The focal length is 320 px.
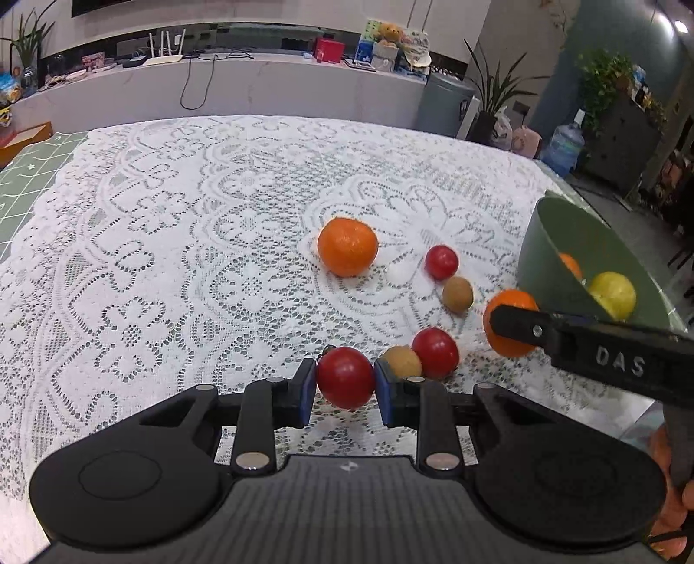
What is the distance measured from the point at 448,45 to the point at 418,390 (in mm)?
2196

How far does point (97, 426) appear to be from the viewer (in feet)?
0.457

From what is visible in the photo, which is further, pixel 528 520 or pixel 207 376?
pixel 207 376

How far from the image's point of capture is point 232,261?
246 mm

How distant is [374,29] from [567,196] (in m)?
1.543

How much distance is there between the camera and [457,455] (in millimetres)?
62

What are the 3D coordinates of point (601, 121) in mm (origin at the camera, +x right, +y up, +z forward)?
(2110, 1402, 1793)

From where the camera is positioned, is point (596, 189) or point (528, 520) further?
point (596, 189)

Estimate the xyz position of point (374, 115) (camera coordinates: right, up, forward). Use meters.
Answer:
(0.142, 0.960, 1.599)

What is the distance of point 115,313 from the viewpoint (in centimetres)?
19.0

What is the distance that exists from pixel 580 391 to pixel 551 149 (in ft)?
8.324

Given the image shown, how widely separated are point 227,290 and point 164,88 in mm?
1593

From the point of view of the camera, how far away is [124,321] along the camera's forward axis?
188 mm

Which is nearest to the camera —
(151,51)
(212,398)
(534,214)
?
(212,398)

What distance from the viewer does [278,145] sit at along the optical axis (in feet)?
1.292

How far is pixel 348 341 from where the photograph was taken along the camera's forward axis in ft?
0.727

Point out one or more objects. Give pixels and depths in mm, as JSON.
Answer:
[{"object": "red tomato", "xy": [346, 378], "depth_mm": 134}, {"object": "brown kiwi", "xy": [402, 360], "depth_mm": 195}]

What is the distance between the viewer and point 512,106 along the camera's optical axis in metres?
1.944
